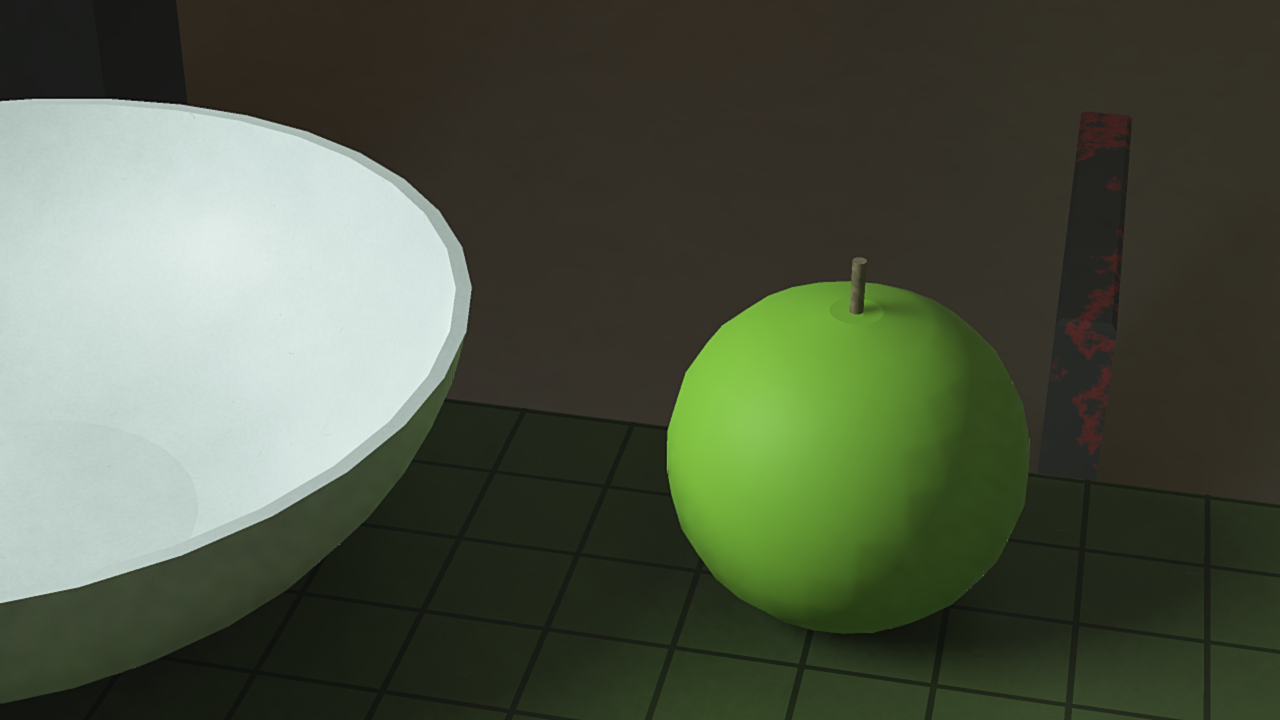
Prompt: Find the distance between the point at (648,375) and the camera. Use cm. Leave out the unit.
Response: 201.5

Prompt: What depth does the camera see the point at (1270,298) at, in cm? Leave out the unit.
Response: 214.6

Prompt: Which of the two, the point at (224,691) or the point at (782,17), is further from the camera?
Response: point at (782,17)

Prompt: Please tell me the depth of the point at (9,477) as seen from the camera. Use cm. Leave out the unit.
Response: 44.0

Prompt: the camera and the point at (878,338) less than 80 cm apart? Write 1 for yes and 0 for no.
Response: 1

Prompt: the camera and the point at (384,438) less than 15 cm apart? Write 1 for yes and 0 for no.
Response: 0

